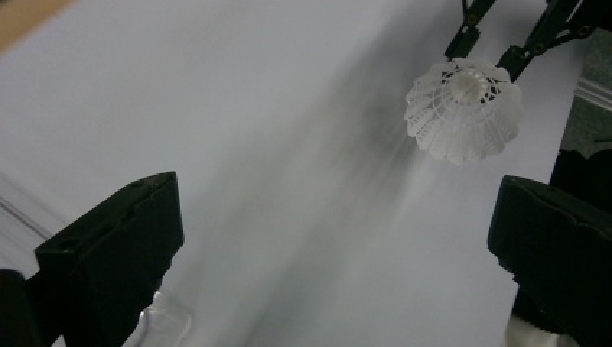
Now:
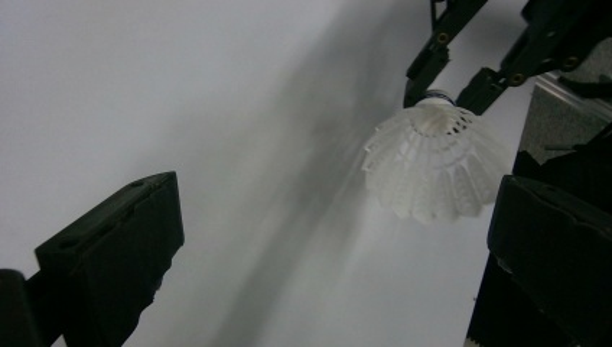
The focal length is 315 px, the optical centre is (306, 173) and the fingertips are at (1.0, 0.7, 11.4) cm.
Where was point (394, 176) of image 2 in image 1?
[433, 129]
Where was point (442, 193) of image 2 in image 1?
[473, 142]
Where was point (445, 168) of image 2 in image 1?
[476, 124]
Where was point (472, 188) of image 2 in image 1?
[497, 133]
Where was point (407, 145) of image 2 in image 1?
[447, 106]
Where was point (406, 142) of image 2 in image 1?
[445, 104]
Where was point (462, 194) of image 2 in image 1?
[489, 140]
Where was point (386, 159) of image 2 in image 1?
[425, 116]
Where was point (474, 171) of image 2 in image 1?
[499, 120]
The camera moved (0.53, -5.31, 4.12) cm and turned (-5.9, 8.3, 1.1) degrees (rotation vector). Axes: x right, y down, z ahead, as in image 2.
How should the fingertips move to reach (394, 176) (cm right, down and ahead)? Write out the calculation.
In image 1: (433, 129)
Lens distortion: small
Corrected for the turn = (433, 129) rotated by (5.9, -8.3, -1.1) degrees = (383, 96)
Disparity in y = 96 - 176 = -80 px
Pixels from centre = 96 - 173 = -77 px
Depth = (focal length * move down - pixels from centre * move ahead) / disparity = (315 * (-5.31) - (-77) * 4.12) / (-80) = (-1672.65 - (-317.24)) / (-80) = -1355.41 / (-80) = 16.9 cm
Right of the camera = (x - centre x) * depth / focal length = (394 - 306) * 16.9 / 315 = 4.7 cm
Down from the camera = (y - centre y) * depth / focal length = (176 - 173) * 16.9 / 315 = 0.2 cm
From the fingertips = (right, down, depth) - fingertips = (4.7, 0.2, 16.9) - (1.0, 0.7, 11.4) = (3.7, -0.5, 5.5) cm
Between the fingers? no
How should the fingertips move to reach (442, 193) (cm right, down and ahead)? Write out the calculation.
In image 1: (473, 142)
Lens distortion: small
Corrected for the turn = (473, 142) rotated by (5.9, -8.3, -1.1) degrees = (419, 109)
Disparity in y = 109 - 193 = -84 px
Pixels from centre = 109 - 173 = -64 px
Depth = (focal length * move down - pixels from centre * move ahead) / disparity = (315 * (-5.31) - (-64) * 4.12) / (-84) = (-1672.65 - (-263.68)) / (-84) = -1408.97 / (-84) = 16.8 cm
Right of the camera = (x - centre x) * depth / focal length = (442 - 306) * 16.8 / 315 = 7.3 cm
Down from the camera = (y - centre y) * depth / focal length = (193 - 173) * 16.8 / 315 = 1.1 cm
From the fingertips = (right, down, depth) - fingertips = (7.3, 1.1, 16.8) - (1.0, 0.7, 11.4) = (6.3, 0.4, 5.4) cm
Between the fingers? no
